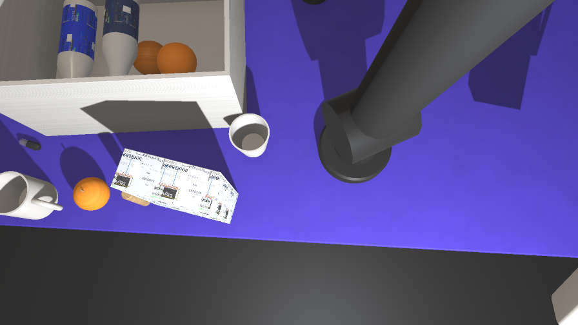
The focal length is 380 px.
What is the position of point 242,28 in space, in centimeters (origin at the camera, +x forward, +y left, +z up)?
(75.8, 9.3, 26.8)

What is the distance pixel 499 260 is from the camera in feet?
4.904

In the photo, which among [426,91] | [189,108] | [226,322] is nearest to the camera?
[426,91]

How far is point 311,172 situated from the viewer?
738mm

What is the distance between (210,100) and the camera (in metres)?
0.630

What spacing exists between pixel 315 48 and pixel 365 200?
1.103ft

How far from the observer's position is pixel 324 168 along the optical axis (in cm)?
73.5

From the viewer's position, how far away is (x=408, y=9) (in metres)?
0.297

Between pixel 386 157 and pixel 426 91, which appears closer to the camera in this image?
pixel 426 91

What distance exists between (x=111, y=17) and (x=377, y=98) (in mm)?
531

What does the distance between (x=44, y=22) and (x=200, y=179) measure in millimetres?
522

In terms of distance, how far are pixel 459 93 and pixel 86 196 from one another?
74.1cm

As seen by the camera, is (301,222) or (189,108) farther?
(301,222)

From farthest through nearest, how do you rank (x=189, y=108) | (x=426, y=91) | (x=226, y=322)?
(x=226, y=322) → (x=189, y=108) → (x=426, y=91)

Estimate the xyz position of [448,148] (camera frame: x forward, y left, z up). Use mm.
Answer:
(748, -313, 27)

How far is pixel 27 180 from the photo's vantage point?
2.142 ft

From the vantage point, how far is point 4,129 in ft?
2.507

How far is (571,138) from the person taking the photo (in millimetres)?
751

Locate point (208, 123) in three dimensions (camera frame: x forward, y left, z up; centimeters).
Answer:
(73.5, 15.5, 7.5)

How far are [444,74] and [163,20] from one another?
68.4 centimetres

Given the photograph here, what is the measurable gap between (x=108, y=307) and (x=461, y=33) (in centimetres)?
158.9

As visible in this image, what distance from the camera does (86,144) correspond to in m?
0.755
